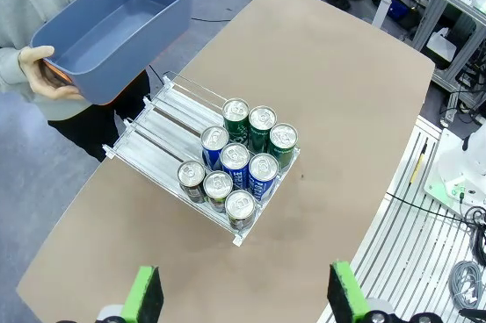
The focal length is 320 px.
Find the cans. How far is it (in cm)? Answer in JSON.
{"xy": [240, 165], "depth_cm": 54.7}
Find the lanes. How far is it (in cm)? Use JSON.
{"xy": [153, 126], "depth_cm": 72.7}
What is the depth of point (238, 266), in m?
0.621
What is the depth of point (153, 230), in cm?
64.5
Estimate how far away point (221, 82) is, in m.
0.774
